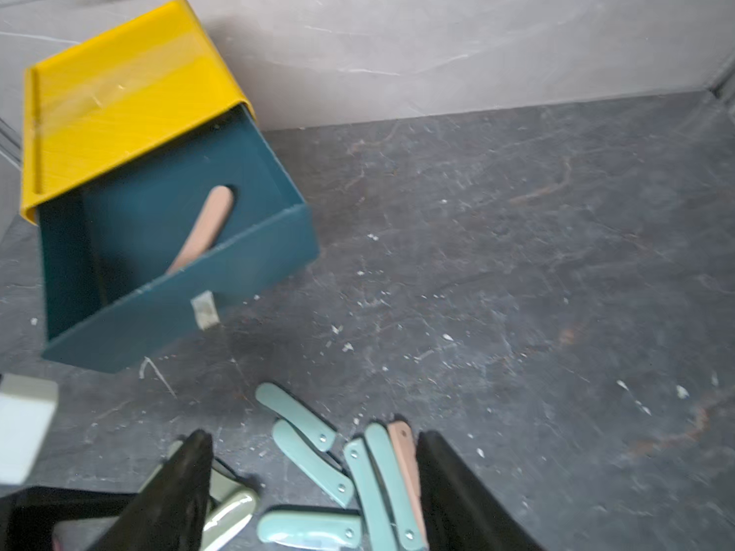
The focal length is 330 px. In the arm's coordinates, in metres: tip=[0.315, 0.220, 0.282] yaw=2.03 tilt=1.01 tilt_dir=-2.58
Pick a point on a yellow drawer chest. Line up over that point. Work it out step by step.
Yellow drawer chest: at (119, 97)
Going straight down, the gripper lands at: (366, 463)
Error right in the image ≈ -0.185 m
Error up in the image ≈ 0.253 m
Image right, in the arm's axes = (cos(yaw), sin(yaw)) = (cos(2.03), sin(2.03)) = (-0.443, 0.896)
Image up, in the arm's axes = (-sin(yaw), cos(yaw)) = (-0.896, -0.443)
Move = error right × image right + error up × image up = -0.185 × (-0.443, 0.896) + 0.253 × (-0.896, -0.443) = (-0.145, -0.278) m
New position = tip + move = (0.315, 0.220) + (-0.145, -0.278) = (0.170, -0.058) m
Length of the move = √((-0.145)² + (-0.278)²) = 0.314 m
Already lined up (within 0.02 m)? 0.314 ≥ 0.02, so no
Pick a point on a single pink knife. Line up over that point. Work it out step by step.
Single pink knife: at (204, 225)
Going straight down, the gripper lands at: (366, 463)
Error right in the image ≈ -0.118 m
Error up in the image ≈ 0.159 m
Image right, in the arm's axes = (cos(yaw), sin(yaw)) = (cos(2.03), sin(2.03)) = (-0.443, 0.896)
Image up, in the arm's axes = (-sin(yaw), cos(yaw)) = (-0.896, -0.443)
Move = error right × image right + error up × image up = -0.118 × (-0.443, 0.896) + 0.159 × (-0.896, -0.443) = (-0.090, -0.176) m
New position = tip + move = (0.315, 0.220) + (-0.090, -0.176) = (0.225, 0.044) m
Length of the move = √((-0.090)² + (-0.176)²) = 0.198 m
Already lined up (within 0.02 m)? 0.198 ≥ 0.02, so no
